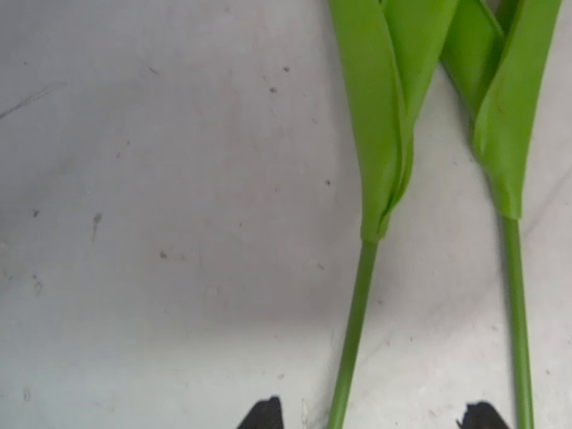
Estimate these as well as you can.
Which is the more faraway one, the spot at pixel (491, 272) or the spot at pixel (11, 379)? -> The spot at pixel (11, 379).
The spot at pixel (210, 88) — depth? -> 13.8 cm.
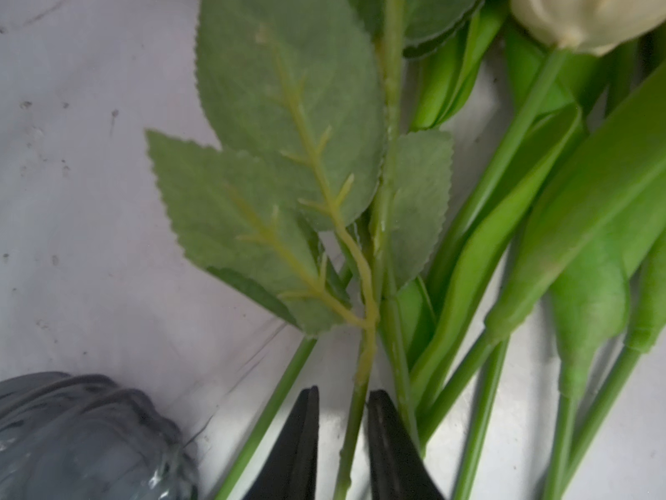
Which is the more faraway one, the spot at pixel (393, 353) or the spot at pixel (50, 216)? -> The spot at pixel (50, 216).
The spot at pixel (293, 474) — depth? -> 6.2 cm.
